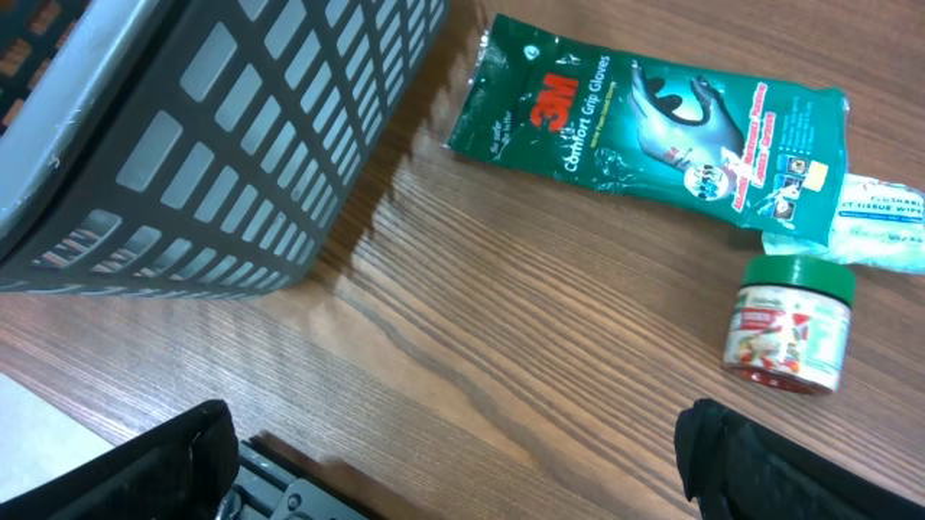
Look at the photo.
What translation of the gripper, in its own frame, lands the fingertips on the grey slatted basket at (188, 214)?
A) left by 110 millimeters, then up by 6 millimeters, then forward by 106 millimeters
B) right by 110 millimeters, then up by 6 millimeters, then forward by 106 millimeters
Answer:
A)
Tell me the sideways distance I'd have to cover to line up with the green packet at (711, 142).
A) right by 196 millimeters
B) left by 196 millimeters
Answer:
A)
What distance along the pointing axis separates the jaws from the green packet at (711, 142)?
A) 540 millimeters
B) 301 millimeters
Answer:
B)
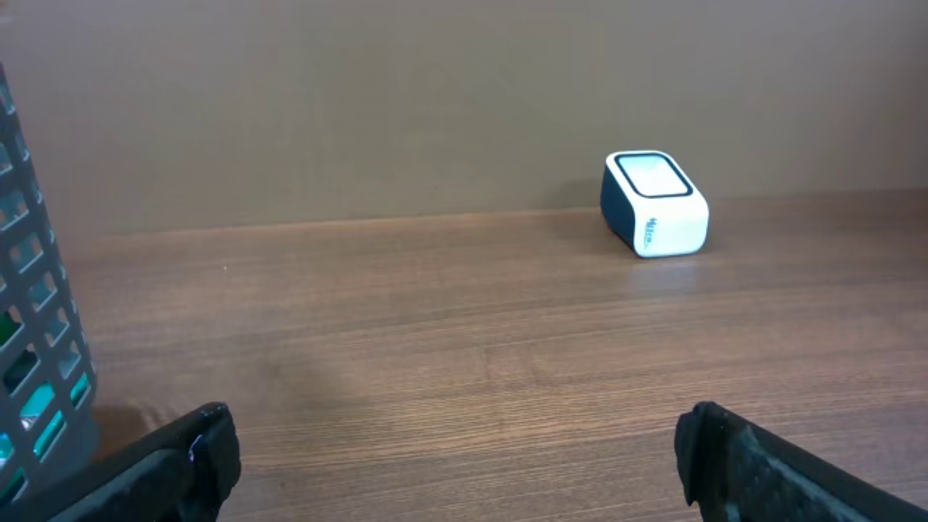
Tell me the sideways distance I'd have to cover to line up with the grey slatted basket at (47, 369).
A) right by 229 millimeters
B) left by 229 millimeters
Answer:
B)
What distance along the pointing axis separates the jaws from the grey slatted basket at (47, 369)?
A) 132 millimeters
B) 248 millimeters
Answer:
A)
